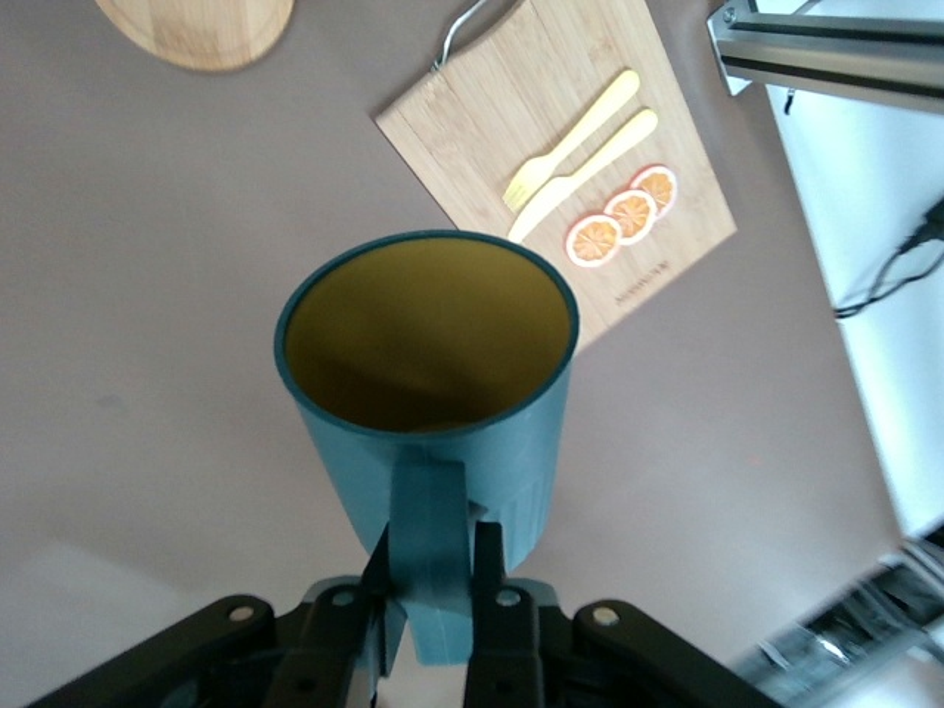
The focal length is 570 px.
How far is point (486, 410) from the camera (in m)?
0.228
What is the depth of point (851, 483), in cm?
102.9
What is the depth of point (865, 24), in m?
0.408
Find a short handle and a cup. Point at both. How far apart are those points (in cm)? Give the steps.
Short handle: pixel (431, 556), depth ≈ 12.6 cm
Cup: pixel (424, 347), depth ≈ 21.2 cm
Difference in the image plane ≈ 4.9 cm
Depth difference = 21.2 − 12.6 = 8.6 cm
Straight-line distance = √(difference in the image plane² + depth difference²) = √(4.9² + 8.6²) = 9.9 cm
